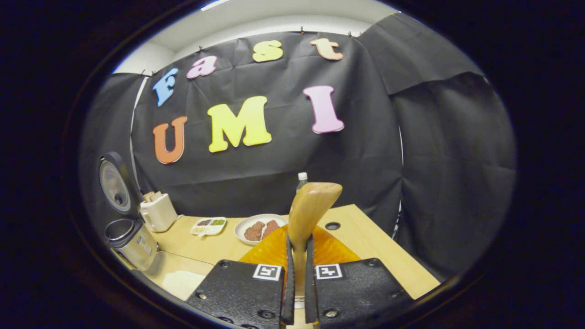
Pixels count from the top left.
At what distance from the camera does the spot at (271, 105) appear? 732mm.
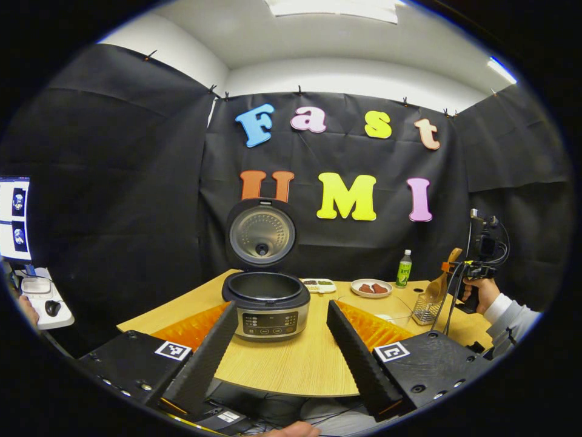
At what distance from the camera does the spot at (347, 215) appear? 1032mm.
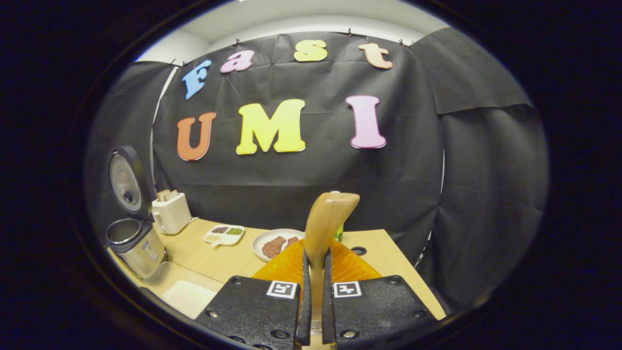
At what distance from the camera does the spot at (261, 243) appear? 490mm.
